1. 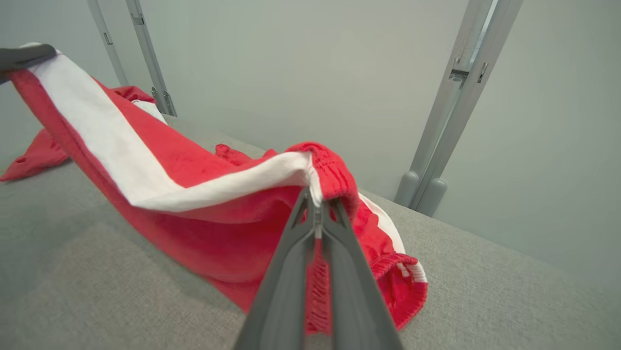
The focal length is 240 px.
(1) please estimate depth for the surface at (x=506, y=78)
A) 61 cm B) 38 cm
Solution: B
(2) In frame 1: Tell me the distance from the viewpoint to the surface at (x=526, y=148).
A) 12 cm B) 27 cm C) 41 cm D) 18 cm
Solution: C
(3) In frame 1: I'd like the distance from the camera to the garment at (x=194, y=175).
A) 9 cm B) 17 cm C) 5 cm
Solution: B
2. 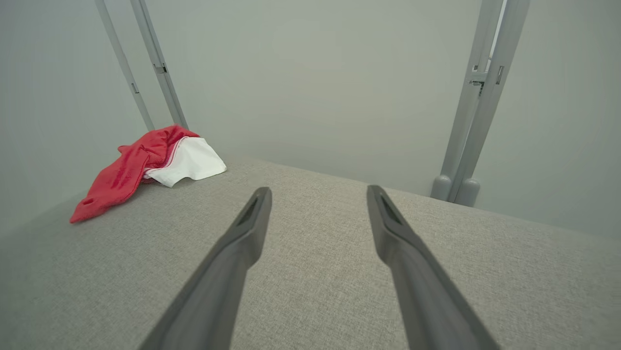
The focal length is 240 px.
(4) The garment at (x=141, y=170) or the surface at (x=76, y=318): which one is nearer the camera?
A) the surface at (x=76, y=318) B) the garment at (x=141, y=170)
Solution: A
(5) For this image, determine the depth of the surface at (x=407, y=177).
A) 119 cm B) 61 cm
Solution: B
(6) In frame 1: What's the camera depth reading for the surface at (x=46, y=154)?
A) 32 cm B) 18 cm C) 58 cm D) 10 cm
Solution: A
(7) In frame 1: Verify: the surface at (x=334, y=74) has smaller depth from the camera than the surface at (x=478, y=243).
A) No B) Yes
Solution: A
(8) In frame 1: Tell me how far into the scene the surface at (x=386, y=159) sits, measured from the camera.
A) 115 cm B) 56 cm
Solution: B
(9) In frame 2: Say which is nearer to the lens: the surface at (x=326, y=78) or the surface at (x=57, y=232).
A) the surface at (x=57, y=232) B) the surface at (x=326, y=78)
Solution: A
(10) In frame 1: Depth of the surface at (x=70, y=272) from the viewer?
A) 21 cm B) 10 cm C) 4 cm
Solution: A
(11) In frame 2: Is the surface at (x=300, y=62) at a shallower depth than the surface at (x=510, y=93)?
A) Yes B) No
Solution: B
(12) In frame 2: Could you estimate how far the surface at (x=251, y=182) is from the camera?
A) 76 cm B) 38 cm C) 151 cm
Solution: B
